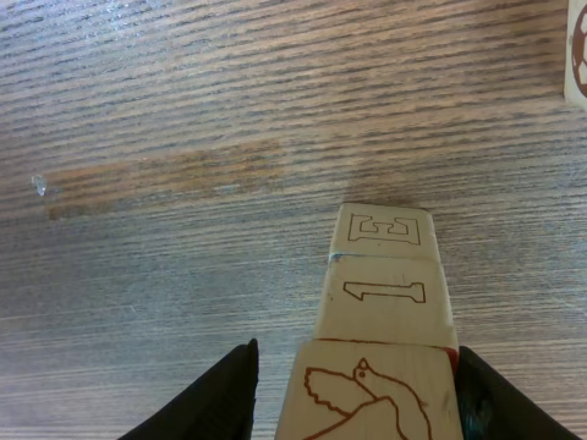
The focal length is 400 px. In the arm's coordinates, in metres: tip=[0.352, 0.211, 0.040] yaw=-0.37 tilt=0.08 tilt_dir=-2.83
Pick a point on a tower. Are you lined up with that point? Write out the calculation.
Tower: at (379, 293)
Spot straight below the gripper: (363, 250)
Error right in the picture: about 0.005 m
Error up in the picture: about 0.017 m (measured parallel to the ground, though from here the point appears below the landing spot)
Picture right, in the arm's axes = (cos(yaw), sin(yaw)) = (cos(-0.37), sin(-0.37)) = (0.932, -0.362)
Picture up, in the arm's axes = (-sin(yaw), cos(yaw)) = (0.362, 0.932)
Move = error right * picture right + error up * picture up = 0.005 * (0.932, -0.362) + 0.017 * (0.362, 0.932) = (0.011, 0.014) m
Target = tip + move = (0.352, 0.211) + (0.011, 0.014) = (0.363, 0.225) m
Length of the move = sqrt(0.011^2 + 0.014^2) = 0.018 m
Lined up (within 0.02 m)? 0.018 < 0.02, so yes
